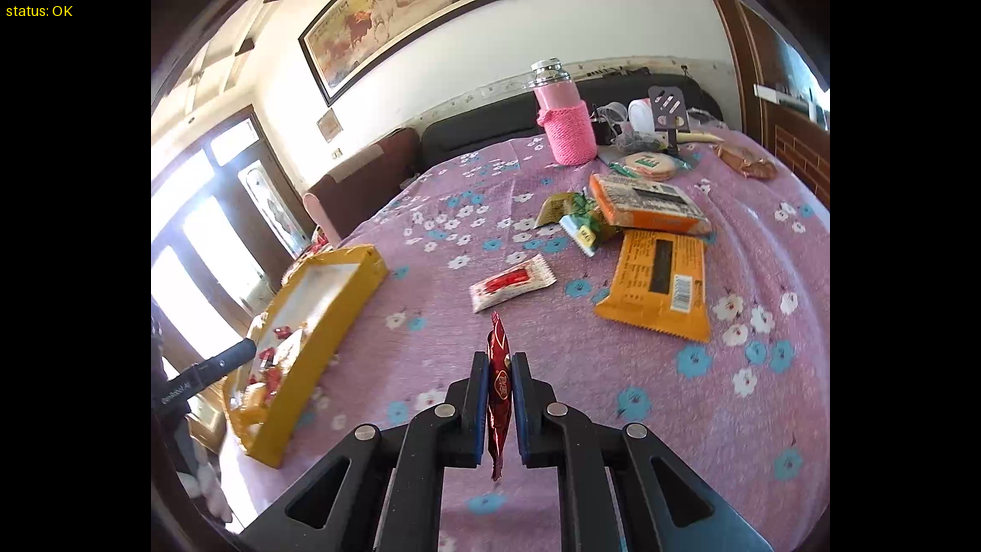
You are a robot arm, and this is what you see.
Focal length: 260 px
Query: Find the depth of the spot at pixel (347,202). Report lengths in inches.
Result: 48.6
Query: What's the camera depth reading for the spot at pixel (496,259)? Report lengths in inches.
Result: 10.5
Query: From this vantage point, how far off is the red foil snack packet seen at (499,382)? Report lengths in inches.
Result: 4.1
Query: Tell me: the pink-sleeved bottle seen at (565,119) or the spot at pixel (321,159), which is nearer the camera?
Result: pink-sleeved bottle seen at (565,119)
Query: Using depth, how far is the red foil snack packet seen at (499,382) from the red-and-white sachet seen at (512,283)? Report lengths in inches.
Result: 4.8
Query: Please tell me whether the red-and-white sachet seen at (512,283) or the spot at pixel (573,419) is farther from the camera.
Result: red-and-white sachet seen at (512,283)
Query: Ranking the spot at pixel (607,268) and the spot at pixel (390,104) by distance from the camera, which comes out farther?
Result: spot at pixel (390,104)
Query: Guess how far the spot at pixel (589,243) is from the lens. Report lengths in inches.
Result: 8.2
